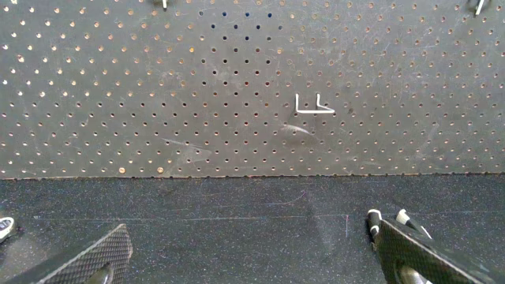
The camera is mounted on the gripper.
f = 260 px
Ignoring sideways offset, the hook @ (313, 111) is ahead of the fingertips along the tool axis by 0.22m.
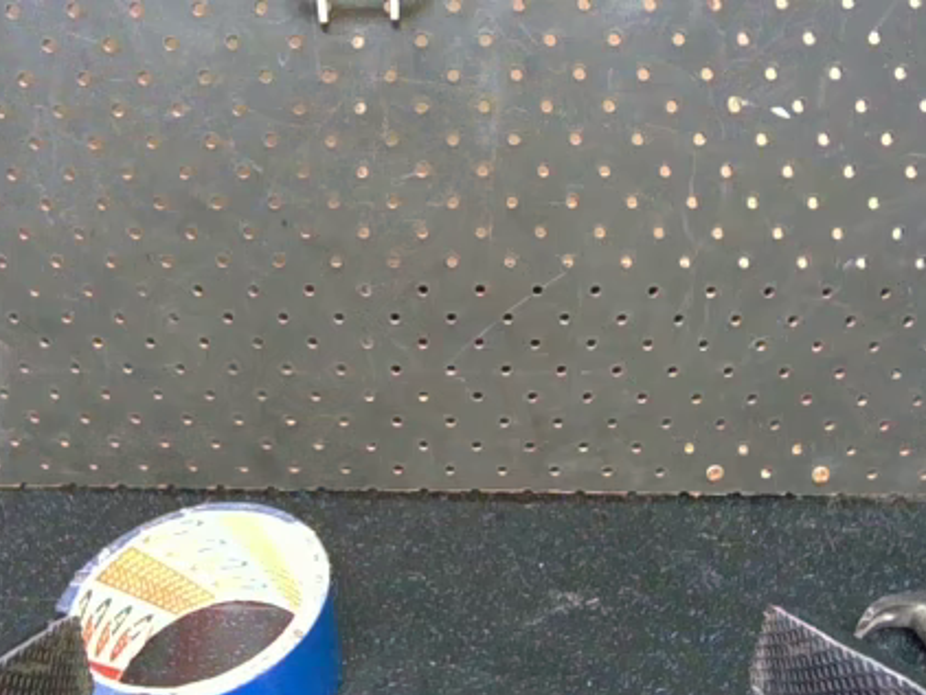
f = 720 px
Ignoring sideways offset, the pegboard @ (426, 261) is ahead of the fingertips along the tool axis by 0.24m.
